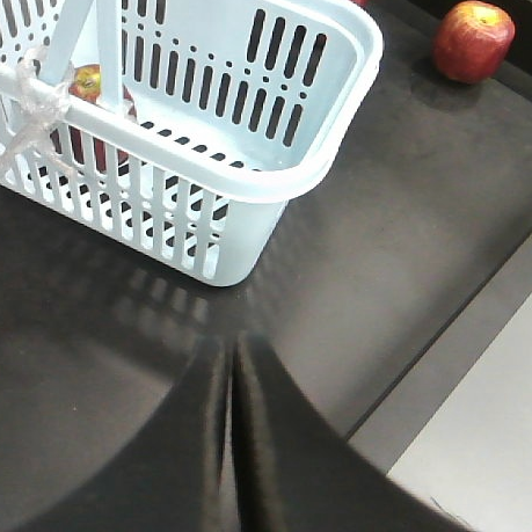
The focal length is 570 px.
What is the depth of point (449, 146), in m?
0.557
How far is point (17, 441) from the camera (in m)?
0.343
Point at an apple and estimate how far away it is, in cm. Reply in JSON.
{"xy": [474, 34], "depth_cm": 57.3}
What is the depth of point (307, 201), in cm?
49.1
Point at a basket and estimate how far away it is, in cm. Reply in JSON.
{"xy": [248, 96], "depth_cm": 47.0}
